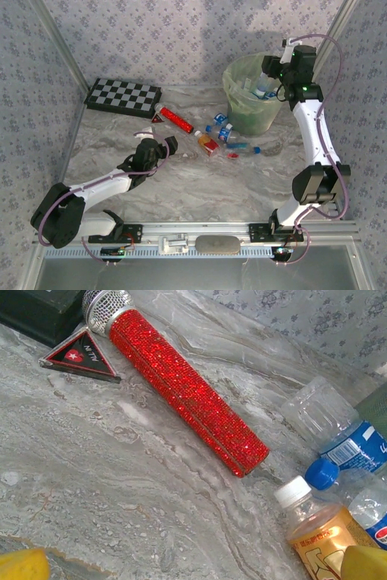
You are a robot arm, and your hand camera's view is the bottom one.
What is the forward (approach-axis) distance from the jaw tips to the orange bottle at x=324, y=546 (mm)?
109 mm
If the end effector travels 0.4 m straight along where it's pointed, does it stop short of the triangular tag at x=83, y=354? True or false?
false
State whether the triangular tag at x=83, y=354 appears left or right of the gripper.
left
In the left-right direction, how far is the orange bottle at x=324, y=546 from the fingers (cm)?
right: 10.4 cm
